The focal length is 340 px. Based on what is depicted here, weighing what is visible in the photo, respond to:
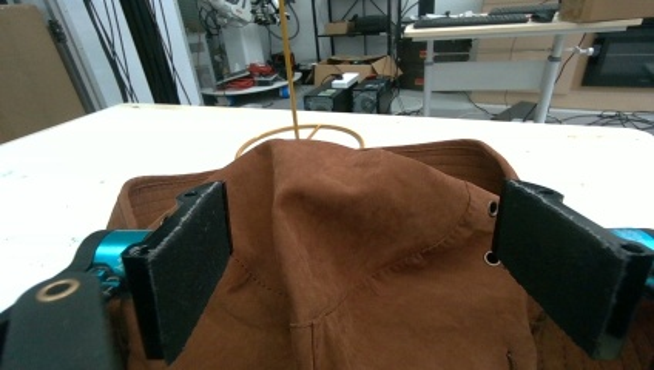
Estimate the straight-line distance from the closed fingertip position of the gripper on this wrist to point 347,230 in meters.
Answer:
0.048

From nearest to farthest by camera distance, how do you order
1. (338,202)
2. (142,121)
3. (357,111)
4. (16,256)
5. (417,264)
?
(338,202), (417,264), (16,256), (142,121), (357,111)

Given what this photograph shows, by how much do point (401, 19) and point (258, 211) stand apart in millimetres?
3263

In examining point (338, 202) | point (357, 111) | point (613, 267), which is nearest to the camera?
point (613, 267)

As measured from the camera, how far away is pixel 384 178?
0.509 ft

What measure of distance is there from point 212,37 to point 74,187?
309.1 cm

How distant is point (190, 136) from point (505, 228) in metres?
0.490

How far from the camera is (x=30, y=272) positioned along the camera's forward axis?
26.2 cm

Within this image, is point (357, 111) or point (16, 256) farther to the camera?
point (357, 111)

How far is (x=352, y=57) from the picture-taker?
3020mm

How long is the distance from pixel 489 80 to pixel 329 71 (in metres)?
1.358

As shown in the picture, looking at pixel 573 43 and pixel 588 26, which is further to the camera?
pixel 573 43

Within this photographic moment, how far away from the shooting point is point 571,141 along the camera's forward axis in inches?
15.17

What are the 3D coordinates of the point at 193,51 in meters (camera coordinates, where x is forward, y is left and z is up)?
(2.862, 1.142, 1.140)

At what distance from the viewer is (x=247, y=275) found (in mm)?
176

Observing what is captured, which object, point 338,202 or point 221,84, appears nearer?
point 338,202

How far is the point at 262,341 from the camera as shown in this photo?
0.545 feet

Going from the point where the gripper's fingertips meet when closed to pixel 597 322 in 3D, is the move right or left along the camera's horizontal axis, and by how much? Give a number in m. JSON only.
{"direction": "right", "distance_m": 0.045}

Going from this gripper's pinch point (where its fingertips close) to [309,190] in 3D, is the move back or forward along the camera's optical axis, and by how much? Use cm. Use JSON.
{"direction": "forward", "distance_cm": 3.7}

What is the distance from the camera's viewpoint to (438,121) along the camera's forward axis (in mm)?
473

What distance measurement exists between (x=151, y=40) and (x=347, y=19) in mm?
2284

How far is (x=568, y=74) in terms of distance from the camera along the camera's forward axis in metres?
2.118

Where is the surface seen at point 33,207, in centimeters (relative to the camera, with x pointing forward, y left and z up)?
(35.5, 31.3, -2.4)

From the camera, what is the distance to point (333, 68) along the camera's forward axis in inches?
106.45

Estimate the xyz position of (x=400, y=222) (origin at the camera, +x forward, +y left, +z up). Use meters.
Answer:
(0.159, -0.035, -0.018)

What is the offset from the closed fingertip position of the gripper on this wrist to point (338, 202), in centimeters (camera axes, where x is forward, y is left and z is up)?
(3.8, 0.4, -0.2)
